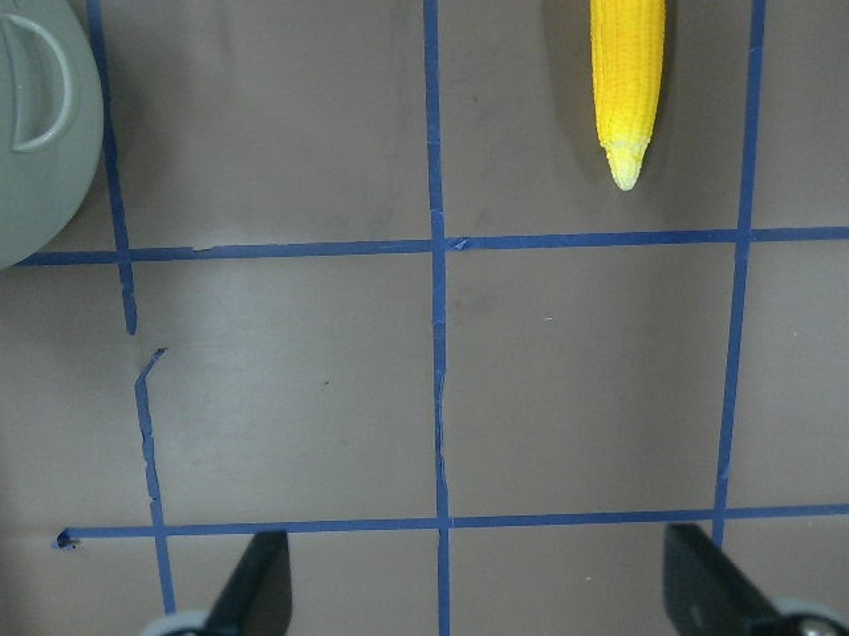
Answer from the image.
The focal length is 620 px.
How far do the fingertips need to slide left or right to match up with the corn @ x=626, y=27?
Right by 118 millimetres
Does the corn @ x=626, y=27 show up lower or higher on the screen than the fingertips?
Higher
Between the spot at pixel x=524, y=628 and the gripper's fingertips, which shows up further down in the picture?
The spot at pixel x=524, y=628
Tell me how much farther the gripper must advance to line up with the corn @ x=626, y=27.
272 millimetres
